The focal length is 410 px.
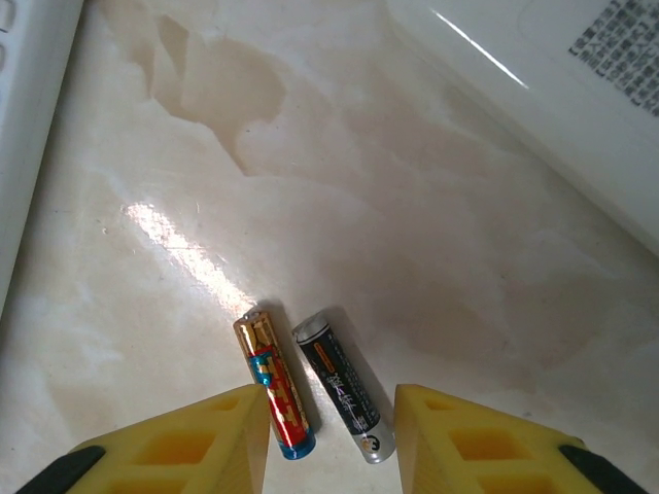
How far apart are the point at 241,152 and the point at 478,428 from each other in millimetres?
84

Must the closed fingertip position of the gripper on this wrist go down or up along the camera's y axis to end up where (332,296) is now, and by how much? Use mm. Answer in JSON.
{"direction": "up", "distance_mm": 23}

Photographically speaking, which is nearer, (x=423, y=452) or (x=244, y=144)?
(x=423, y=452)

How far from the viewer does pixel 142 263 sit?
120mm

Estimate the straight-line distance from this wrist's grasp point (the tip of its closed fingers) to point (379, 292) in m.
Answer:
0.031

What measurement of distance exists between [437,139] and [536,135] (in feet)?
0.074

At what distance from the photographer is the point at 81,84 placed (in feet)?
0.369

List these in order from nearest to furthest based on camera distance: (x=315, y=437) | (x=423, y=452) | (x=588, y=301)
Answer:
1. (x=423, y=452)
2. (x=588, y=301)
3. (x=315, y=437)

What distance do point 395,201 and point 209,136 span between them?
0.172ft

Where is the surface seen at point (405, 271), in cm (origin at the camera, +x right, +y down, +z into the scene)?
(1.9, 0.5, 10.5)

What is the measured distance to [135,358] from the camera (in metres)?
0.127

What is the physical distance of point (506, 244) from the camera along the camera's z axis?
99 millimetres

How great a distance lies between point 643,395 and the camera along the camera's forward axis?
9.9 cm

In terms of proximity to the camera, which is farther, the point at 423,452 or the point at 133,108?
the point at 133,108

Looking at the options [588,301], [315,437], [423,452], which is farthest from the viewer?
[315,437]

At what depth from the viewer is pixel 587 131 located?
0.076 meters

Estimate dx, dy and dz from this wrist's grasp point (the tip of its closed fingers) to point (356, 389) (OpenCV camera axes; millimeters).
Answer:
(7, 1, 14)

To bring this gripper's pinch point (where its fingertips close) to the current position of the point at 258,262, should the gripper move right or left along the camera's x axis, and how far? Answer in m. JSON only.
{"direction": "left", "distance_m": 0.020}

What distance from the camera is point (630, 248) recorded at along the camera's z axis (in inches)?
3.68

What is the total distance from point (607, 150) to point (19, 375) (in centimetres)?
18.2

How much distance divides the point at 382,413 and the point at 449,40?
0.095 m

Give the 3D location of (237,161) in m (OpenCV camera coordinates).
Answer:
(-0.025, -0.024, 0.108)

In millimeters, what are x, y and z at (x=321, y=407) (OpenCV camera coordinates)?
(-2, 45, 117)

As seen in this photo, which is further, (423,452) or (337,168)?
(337,168)

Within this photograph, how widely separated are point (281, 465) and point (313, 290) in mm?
58

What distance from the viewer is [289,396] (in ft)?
0.366

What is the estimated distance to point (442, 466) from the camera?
0.059 m
